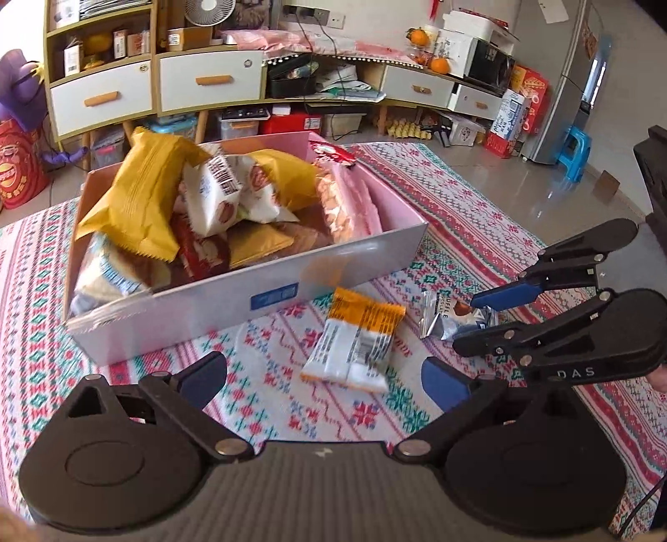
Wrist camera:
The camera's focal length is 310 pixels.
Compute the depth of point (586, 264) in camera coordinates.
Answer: 14.2 centimeters.
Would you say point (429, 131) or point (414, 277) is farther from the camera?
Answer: Point (429, 131).
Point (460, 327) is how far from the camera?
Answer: 19.3 centimeters.
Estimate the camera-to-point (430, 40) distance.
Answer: 121.7 centimeters.
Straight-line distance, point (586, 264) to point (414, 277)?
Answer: 13.9 centimeters.
